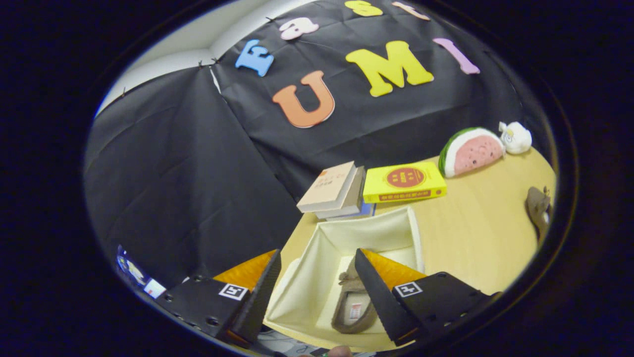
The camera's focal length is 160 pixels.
Prompt: How far does the camera sit from the yellow book at pixel (403, 182)? Give it in centimetres. Answer in JSON.
Response: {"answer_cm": 48.1}

Prompt: The cream fabric storage box at pixel (367, 224) nearer to the lens than the surface at (303, 144)? Answer in JSON.
Response: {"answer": true}

Prompt: How far is the surface at (356, 198) from me, looking through this camera? Give it in centimetres. Answer in JSON.
Response: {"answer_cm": 53.0}

Prompt: which of the surface at (254, 137) and the surface at (377, 185) does the camera see from farther away
Answer in JSON.
Response: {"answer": "surface at (254, 137)"}

Prompt: What depth would a depth sensor at the camera report for the surface at (225, 250)? Give it in centimetres. Answer in JSON.
Response: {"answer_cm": 67.9}

Prompt: How much distance lies between the cream fabric storage box at pixel (367, 224) and the surface at (366, 156), point to point? Give it in centimetres. Answer in JSON.
Response: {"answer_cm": 59.1}

